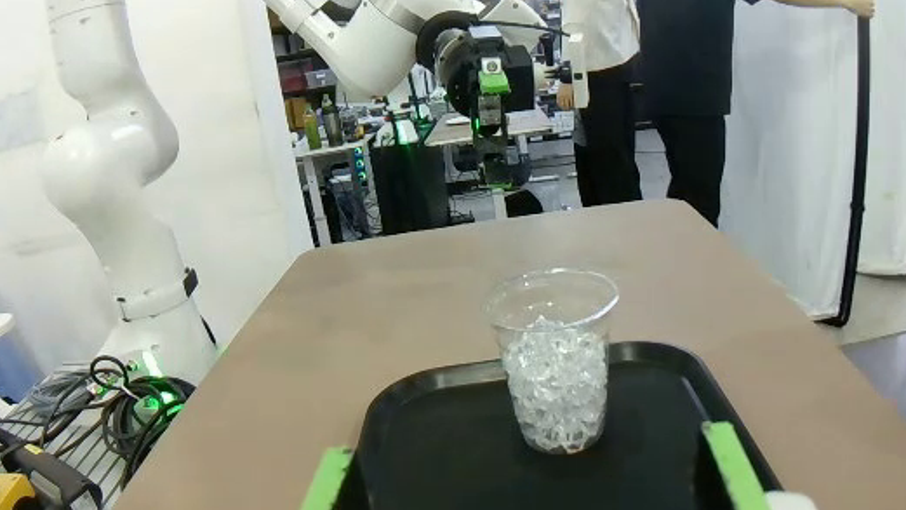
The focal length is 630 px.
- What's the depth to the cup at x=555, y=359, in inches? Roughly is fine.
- Somewhere near 15 in.
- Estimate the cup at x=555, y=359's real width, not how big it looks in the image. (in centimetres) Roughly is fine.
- 7 cm
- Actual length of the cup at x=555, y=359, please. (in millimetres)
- 122 mm end to end.
